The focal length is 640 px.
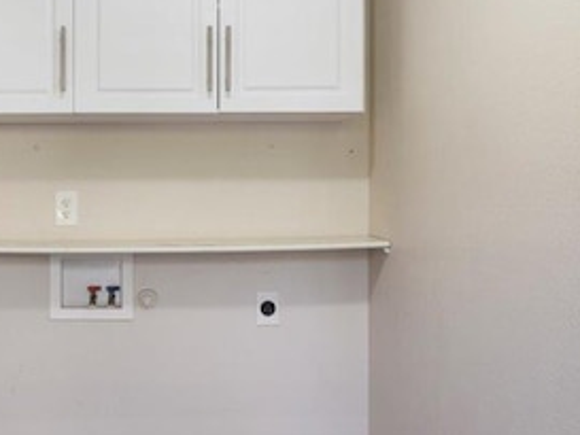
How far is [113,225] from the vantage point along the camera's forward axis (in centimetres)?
230

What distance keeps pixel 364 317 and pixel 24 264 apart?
128 cm

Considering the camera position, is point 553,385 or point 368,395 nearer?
point 553,385

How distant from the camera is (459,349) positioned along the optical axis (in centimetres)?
182

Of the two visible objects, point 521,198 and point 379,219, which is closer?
point 521,198

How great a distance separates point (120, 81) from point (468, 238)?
3.68 feet

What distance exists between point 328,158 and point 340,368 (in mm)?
783

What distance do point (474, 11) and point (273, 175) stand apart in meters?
0.93

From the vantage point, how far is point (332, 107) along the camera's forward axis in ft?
7.16

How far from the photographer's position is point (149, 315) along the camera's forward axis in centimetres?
233

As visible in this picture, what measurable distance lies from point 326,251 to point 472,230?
0.76 metres

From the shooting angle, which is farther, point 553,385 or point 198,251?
point 198,251

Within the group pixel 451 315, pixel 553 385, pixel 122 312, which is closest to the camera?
pixel 553 385

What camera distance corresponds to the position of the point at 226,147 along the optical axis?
2.40 metres

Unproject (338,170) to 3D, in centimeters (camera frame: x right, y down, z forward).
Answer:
(16, -17, 251)

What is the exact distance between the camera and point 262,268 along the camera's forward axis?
2.42 metres

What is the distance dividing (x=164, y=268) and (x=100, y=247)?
0.32m

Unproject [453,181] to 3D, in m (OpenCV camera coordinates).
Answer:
(0.41, -0.10, 1.87)

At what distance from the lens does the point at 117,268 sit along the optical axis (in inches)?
90.7

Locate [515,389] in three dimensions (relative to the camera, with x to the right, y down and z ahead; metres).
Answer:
(0.47, 0.38, 1.57)

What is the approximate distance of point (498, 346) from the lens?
1638 millimetres

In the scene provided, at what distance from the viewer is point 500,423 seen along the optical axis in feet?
5.34

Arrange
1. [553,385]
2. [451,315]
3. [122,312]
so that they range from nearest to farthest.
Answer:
1. [553,385]
2. [451,315]
3. [122,312]
